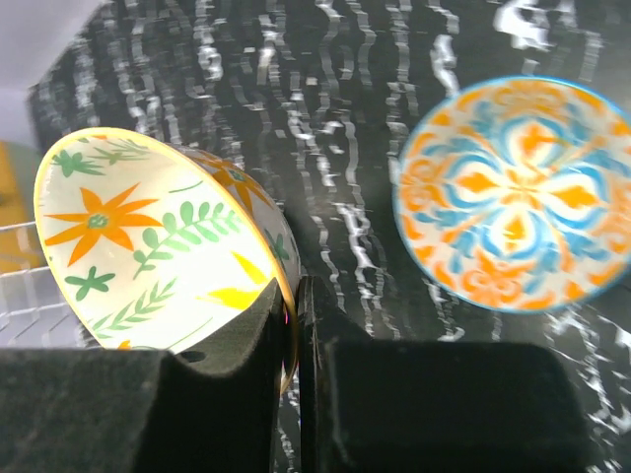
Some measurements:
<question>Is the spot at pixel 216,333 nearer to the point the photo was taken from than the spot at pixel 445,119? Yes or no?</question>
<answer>Yes.</answer>
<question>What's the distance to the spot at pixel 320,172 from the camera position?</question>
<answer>From where the picture was taken, the spot at pixel 320,172 is about 363 millimeters away.</answer>
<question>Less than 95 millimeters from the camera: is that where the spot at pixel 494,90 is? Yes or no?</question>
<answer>No.</answer>
